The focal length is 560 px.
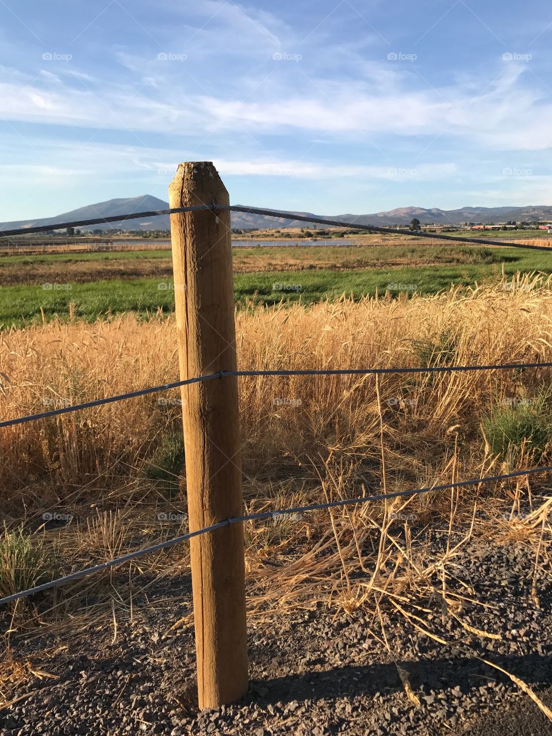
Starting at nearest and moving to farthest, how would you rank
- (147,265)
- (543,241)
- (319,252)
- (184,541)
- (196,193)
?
(196,193) → (184,541) → (543,241) → (147,265) → (319,252)

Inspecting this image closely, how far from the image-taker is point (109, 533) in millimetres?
3002

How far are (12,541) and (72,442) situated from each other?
121 cm

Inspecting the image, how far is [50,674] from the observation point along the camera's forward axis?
2094 millimetres

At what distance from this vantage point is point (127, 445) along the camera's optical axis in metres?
3.95

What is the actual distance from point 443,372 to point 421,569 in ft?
8.04

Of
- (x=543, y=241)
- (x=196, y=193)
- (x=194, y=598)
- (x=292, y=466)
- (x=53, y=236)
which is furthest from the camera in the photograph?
(x=543, y=241)

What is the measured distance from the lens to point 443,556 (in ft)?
8.86

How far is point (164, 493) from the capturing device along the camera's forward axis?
3543mm

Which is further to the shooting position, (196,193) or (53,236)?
(53,236)

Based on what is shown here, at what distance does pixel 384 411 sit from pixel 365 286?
14.9 metres

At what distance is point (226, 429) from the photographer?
5.63 feet

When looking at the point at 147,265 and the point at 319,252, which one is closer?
the point at 147,265

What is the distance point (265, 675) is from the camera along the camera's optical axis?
2.05m

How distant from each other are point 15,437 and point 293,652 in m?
2.52

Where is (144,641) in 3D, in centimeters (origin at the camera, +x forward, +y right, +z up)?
(226, -53, -111)

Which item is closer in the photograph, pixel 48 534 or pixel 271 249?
pixel 48 534

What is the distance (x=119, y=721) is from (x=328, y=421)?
8.79 ft

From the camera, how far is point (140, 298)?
18.3 metres

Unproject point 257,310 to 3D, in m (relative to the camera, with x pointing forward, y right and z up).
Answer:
(7.54, -0.25, 0.78)

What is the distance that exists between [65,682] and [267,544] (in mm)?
1145

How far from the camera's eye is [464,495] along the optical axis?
3.39 m

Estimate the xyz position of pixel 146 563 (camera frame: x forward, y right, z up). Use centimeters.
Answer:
(286, -67, -101)
